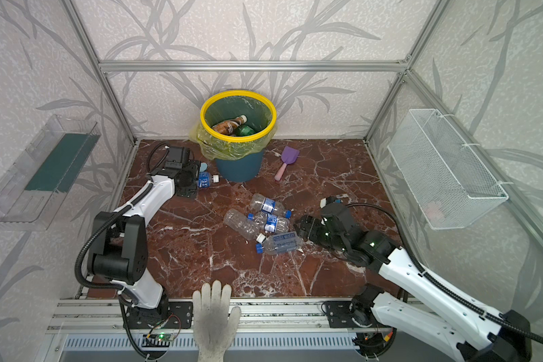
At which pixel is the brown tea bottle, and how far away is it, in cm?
(224, 128), 97.8 cm
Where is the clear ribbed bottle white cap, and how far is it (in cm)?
(249, 228), 87.7 cm
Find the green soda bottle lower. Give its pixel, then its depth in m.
(240, 131), 1.024 m
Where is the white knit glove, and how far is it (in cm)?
(213, 322), 73.6 cm
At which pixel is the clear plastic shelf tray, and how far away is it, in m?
(29, 196), 0.645 m
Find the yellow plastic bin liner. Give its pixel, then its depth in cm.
(217, 150), 88.1 cm
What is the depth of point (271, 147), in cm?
121.4
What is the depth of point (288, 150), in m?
1.18
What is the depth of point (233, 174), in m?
1.10
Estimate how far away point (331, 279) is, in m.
0.83
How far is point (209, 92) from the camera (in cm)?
108.9
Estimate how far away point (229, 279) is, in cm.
82.1
